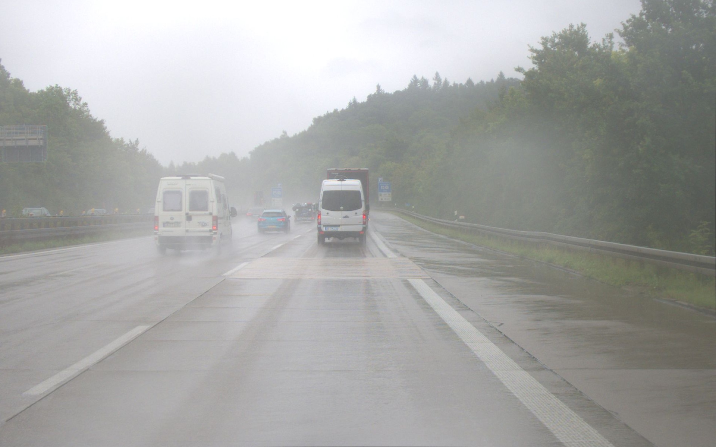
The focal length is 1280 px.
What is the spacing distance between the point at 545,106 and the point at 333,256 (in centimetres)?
1781

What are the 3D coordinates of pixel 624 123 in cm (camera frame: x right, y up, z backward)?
(898, 317, -4264)

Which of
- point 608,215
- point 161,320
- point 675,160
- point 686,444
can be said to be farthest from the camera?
point 608,215

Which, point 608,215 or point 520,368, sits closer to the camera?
point 520,368

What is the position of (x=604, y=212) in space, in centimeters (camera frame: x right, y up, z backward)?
(941, 26, -4831)

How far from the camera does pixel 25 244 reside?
42.1 meters

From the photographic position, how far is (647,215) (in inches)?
1719

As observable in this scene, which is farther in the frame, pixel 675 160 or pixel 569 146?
pixel 569 146

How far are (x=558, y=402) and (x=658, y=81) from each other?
32783mm

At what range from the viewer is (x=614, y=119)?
42.7 metres

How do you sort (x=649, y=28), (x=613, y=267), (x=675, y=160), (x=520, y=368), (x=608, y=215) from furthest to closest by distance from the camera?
(x=608, y=215), (x=649, y=28), (x=675, y=160), (x=613, y=267), (x=520, y=368)

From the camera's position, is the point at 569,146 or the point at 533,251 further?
the point at 569,146

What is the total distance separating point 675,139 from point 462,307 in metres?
23.4

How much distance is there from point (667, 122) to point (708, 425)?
33.6m

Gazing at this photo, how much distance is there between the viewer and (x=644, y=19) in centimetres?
4313

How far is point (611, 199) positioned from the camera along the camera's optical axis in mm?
50094

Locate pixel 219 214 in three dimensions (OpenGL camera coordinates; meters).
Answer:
(-4.02, 0.15, -37.69)

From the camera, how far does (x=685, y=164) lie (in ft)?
135

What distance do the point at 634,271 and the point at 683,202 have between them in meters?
16.0

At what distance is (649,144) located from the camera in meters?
41.9

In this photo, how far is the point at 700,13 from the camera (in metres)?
43.1

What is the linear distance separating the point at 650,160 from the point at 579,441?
34.1 meters

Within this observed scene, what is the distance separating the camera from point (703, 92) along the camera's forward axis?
40431 mm
